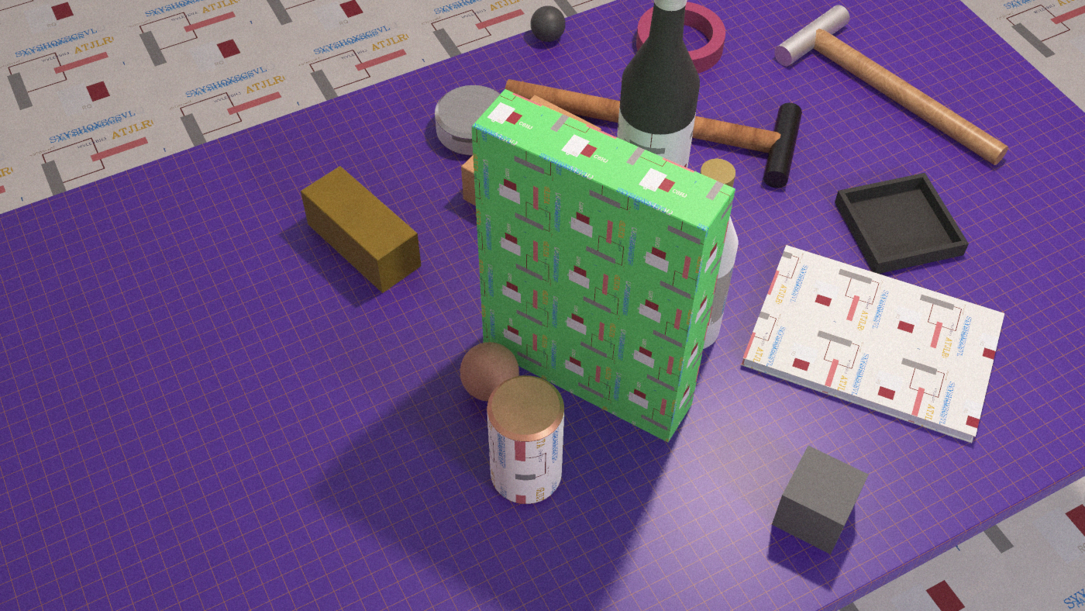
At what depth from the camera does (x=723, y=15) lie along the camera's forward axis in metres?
1.522

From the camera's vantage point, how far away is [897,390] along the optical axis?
1179 millimetres

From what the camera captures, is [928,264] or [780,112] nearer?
[928,264]

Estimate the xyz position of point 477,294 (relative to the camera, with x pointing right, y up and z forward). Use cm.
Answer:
(-6.8, 1.2, 126.0)

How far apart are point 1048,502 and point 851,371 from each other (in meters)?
0.885

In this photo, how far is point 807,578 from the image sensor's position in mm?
1076

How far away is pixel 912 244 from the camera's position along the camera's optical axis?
130.0cm

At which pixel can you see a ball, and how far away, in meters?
(548, 23), 1.456 meters

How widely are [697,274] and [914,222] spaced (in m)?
0.471

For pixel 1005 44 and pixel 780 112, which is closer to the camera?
pixel 780 112

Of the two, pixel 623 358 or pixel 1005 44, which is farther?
pixel 1005 44

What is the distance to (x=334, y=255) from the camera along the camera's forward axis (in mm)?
1289

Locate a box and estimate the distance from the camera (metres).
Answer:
(596,260), 1.006 metres

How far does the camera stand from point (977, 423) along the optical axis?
3.796 ft

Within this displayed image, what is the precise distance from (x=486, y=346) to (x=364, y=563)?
229 mm

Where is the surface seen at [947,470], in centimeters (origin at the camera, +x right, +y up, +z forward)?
(38.0, -15.5, 114.1)

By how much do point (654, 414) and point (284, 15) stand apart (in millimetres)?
1715

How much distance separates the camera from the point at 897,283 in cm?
125.6

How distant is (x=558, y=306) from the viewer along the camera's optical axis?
1089 millimetres
